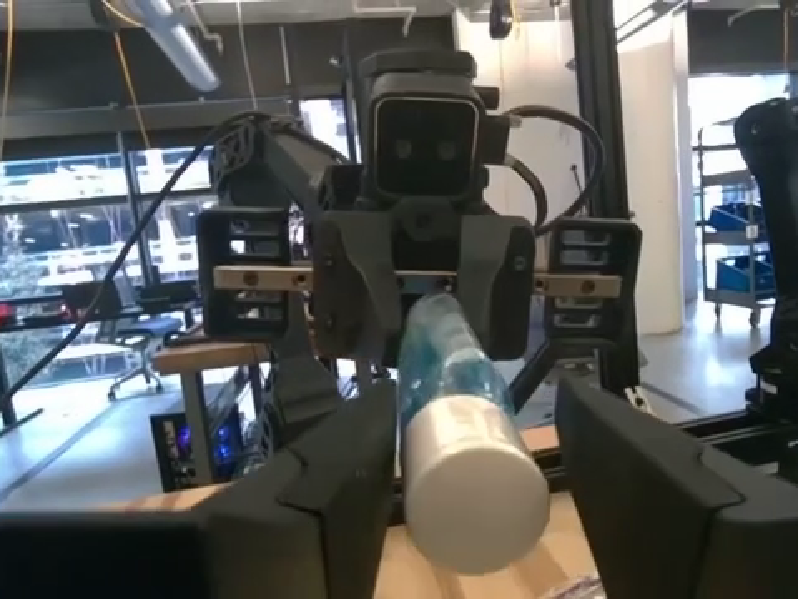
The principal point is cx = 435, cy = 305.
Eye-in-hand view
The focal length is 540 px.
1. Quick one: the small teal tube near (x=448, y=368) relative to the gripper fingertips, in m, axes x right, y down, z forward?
[-0.007, -0.006, 0.001]
